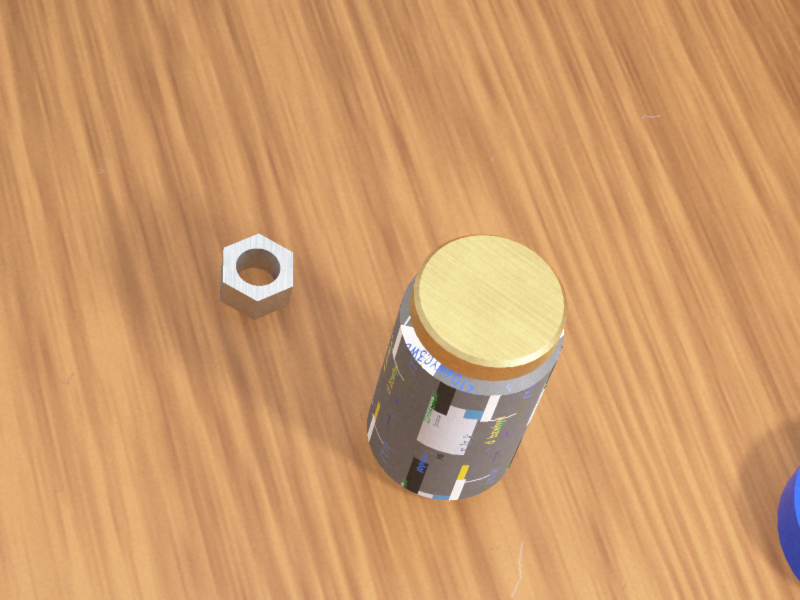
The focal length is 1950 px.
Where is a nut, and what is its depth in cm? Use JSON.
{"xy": [262, 259], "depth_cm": 90.9}
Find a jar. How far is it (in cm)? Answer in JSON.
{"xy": [466, 366], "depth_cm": 76.9}
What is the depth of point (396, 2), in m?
1.015
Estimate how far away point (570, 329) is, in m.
0.925
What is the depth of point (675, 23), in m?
1.038
